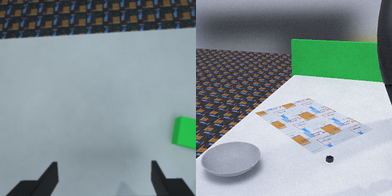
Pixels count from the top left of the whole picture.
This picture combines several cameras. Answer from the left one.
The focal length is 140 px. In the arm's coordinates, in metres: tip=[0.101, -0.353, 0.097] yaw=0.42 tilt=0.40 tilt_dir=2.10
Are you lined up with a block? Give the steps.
Block: at (194, 134)
Spot straight below the gripper: (110, 161)
Offset right in the image ≈ 0.113 m
Offset up in the image ≈ 0.035 m
Image right, in the arm's axes = (cos(yaw), sin(yaw)) = (cos(0.42), sin(0.42)) = (0.913, 0.408)
Image up, in the arm's axes = (-sin(yaw), cos(yaw)) = (-0.408, 0.913)
Move = offset right × image right + offset up × image up = 0.113 × (0.913, 0.408) + 0.035 × (-0.408, 0.913) = (0.089, 0.078) m
Goal = tip + move = (0.101, -0.353) + (0.089, 0.078) = (0.190, -0.275) m
Distance to move = √(0.089² + 0.078²) = 0.118 m
Lined up (within 0.02 m)? 0.118 ≥ 0.02, so no
